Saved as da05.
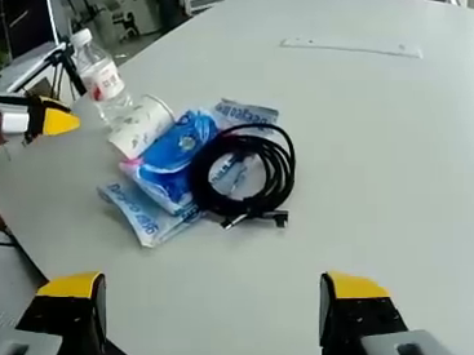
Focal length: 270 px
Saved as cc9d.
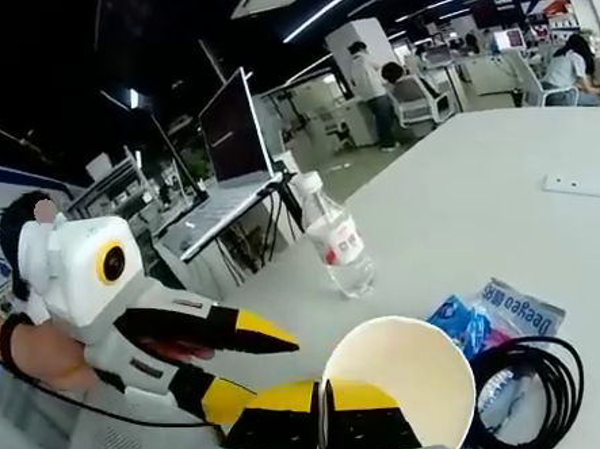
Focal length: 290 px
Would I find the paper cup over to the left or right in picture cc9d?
Right
